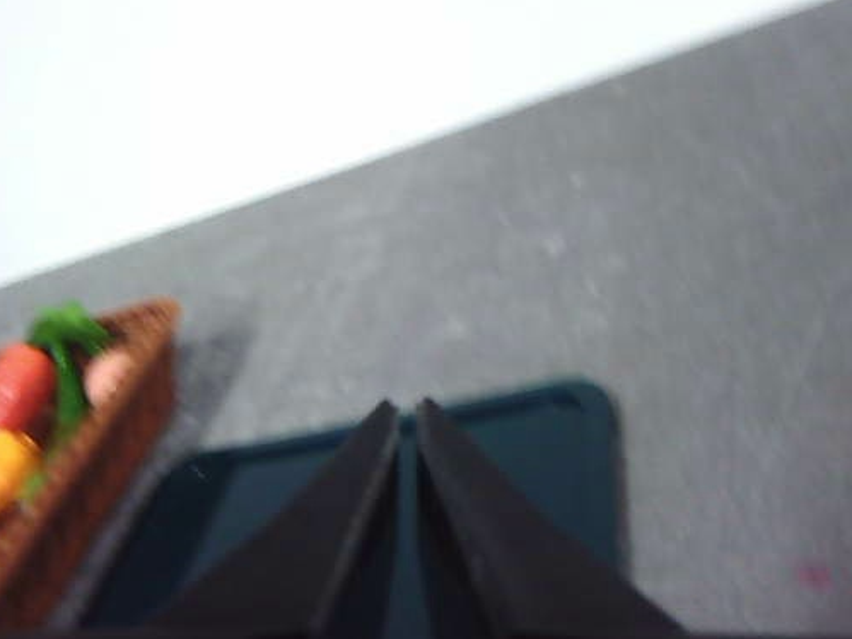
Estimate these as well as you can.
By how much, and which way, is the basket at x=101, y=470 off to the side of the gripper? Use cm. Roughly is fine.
Roughly 17 cm to the left for the basket at x=101, y=470.
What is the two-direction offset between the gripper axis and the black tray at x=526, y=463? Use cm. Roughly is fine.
To line the gripper up with the black tray at x=526, y=463 in its own frame, it should move 6 cm to the right and 15 cm down.
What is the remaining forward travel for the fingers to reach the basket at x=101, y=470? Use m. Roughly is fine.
About 0.26 m along the axis.
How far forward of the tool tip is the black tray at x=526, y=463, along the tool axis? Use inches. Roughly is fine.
7 in or so.
